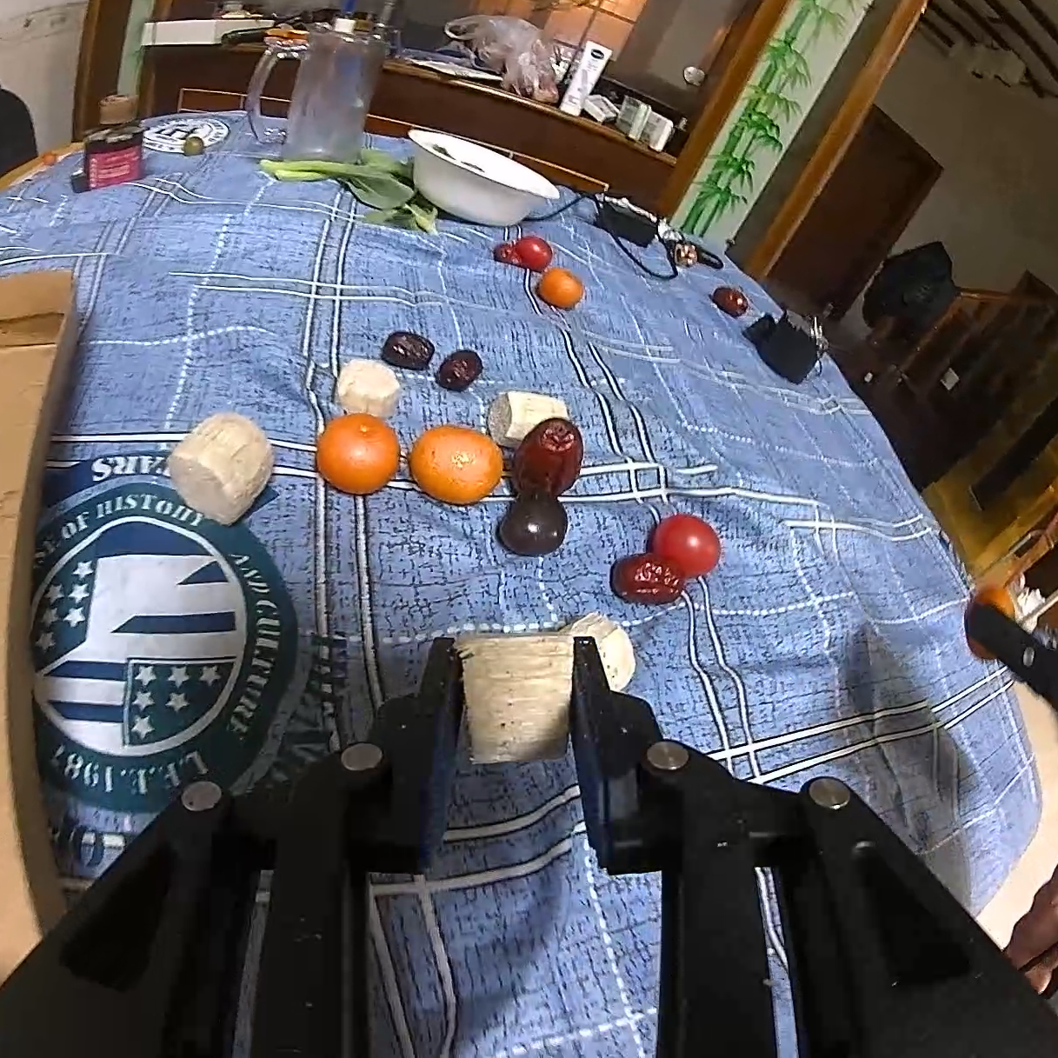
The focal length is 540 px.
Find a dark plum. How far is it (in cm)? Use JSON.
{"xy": [531, 524], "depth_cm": 20.8}
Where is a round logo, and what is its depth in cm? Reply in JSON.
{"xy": [160, 633], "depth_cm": 14.2}
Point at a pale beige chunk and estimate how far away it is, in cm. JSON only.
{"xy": [515, 698], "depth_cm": 10.9}
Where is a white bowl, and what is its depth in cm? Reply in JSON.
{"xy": [482, 176], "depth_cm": 37.2}
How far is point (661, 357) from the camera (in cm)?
38.4
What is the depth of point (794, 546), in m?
0.27
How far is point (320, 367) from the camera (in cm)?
24.4
